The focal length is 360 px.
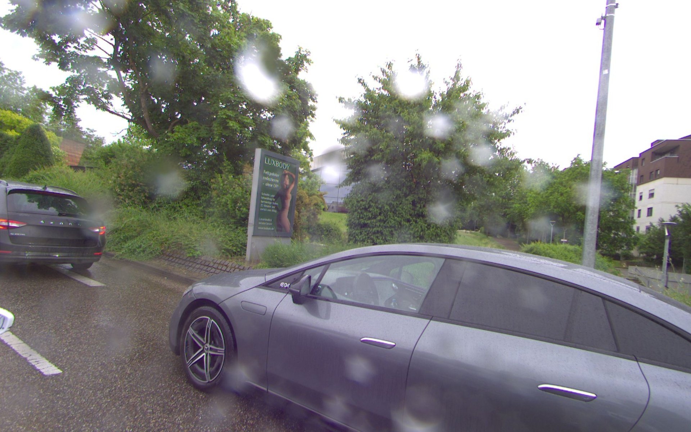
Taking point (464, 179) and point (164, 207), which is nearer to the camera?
point (464, 179)

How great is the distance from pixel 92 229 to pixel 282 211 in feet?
12.8

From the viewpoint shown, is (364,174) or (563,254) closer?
(364,174)

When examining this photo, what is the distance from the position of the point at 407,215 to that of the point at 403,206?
0.67ft

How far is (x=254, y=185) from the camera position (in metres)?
9.98

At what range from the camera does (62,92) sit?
13.7 metres

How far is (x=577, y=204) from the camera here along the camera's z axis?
118ft

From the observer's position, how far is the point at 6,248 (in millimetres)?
5198

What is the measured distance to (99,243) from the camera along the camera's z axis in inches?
245

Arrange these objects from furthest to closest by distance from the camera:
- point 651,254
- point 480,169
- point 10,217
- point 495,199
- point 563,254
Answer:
1. point 651,254
2. point 563,254
3. point 495,199
4. point 480,169
5. point 10,217

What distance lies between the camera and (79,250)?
6.01 metres

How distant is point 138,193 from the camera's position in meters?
11.5

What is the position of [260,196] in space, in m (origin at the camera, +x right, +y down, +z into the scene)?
(-1.99, -0.65, 8.16)

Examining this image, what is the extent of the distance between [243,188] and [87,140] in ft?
243

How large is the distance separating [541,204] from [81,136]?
77.8 meters

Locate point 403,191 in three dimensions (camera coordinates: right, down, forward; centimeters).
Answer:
(119, -68, 742)

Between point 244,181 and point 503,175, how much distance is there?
22.7 ft

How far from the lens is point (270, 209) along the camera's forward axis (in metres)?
8.53

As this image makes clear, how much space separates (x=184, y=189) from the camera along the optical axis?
10.6 m

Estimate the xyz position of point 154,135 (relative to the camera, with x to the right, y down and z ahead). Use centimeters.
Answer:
(-642, -292, 1188)

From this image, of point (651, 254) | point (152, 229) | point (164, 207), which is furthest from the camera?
point (651, 254)

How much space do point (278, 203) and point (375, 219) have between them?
104 inches

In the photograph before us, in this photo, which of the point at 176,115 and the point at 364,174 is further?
the point at 176,115
